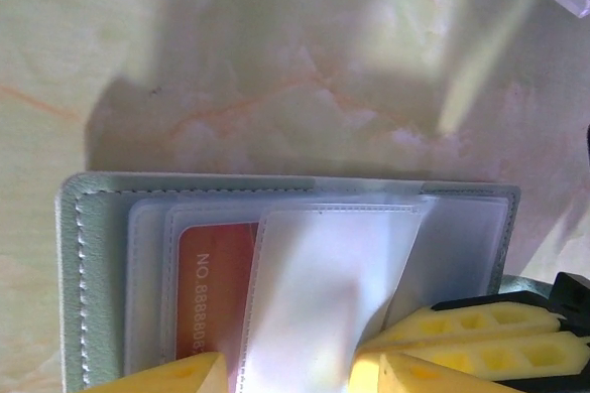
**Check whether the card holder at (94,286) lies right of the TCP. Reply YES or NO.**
NO

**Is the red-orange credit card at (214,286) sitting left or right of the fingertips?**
left

